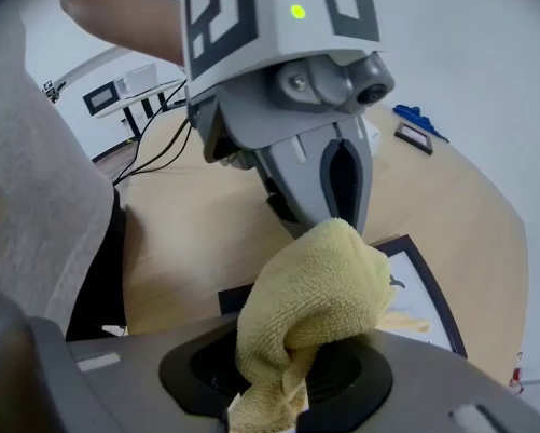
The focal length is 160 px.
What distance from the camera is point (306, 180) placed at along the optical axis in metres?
0.079

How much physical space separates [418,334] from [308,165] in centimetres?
16.6

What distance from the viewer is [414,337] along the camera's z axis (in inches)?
3.38

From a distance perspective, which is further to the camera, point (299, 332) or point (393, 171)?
point (393, 171)

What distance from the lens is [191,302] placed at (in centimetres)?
12.0

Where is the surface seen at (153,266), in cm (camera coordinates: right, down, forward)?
(-11.9, 4.7, 14.1)

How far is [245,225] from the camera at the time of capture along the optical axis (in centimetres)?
17.1

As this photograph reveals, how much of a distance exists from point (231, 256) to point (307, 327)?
0.105 metres

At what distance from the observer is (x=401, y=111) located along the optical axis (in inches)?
20.32

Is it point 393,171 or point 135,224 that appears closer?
point 135,224

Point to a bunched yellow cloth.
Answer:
(313, 294)

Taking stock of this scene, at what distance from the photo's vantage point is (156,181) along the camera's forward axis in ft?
0.741

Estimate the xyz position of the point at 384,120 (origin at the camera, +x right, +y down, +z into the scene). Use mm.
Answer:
(370, -329, 435)

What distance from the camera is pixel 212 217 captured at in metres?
0.179

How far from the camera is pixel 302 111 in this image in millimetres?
70

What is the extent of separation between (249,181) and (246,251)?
101 millimetres

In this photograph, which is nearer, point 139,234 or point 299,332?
point 299,332

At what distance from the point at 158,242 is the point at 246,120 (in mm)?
163
